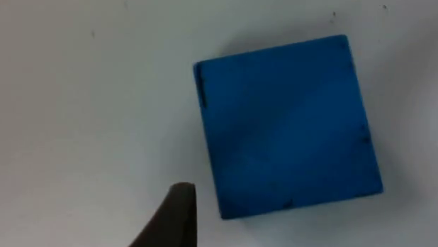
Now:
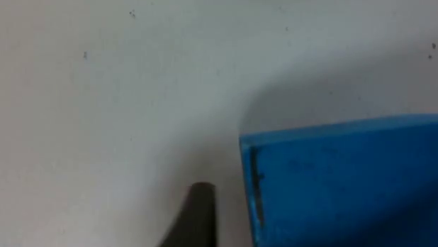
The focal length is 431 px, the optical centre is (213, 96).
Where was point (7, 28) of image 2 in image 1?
[43, 18]
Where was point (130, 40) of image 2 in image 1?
[128, 21]
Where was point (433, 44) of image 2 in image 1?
[336, 14]
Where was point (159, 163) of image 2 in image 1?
[151, 105]
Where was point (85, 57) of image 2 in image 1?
[98, 35]
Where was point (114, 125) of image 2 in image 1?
[119, 80]
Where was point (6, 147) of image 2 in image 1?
[45, 98]
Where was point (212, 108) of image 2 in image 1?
[187, 65]
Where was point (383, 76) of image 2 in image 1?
[303, 38]
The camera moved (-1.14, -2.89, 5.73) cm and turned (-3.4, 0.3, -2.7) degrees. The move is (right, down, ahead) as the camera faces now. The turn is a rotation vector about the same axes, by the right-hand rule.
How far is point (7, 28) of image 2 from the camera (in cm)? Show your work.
In image 1: (43, 18)
Lens distortion: small
With the camera's turn undone = (43, 18) rotated by (3.4, -0.3, 2.7) degrees = (43, -17)
Shift in y = -17 - 28 = -45 px
Pixels from centre = -17 - 96 = -113 px
Depth = (focal length · move down - pixels from centre · move ahead) / shift = (431 · (-2.89) - (-113) · 5.73) / (-45) = (-1245.59 - (-647.49)) / (-45) = -598.1 / (-45) = 13.3 cm
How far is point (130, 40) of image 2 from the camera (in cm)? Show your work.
In image 1: (128, 21)
Lens distortion: small
With the camera's turn undone = (128, 21) rotated by (3.4, -0.3, 2.7) degrees = (129, -10)
Shift in y = -10 - 40 = -50 px
Pixels from centre = -10 - 96 = -106 px
Depth = (focal length · move down - pixels from centre · move ahead) / shift = (431 · (-2.89) - (-106) · 5.73) / (-50) = (-1245.59 - (-607.38)) / (-50) = -638.21 / (-50) = 12.8 cm
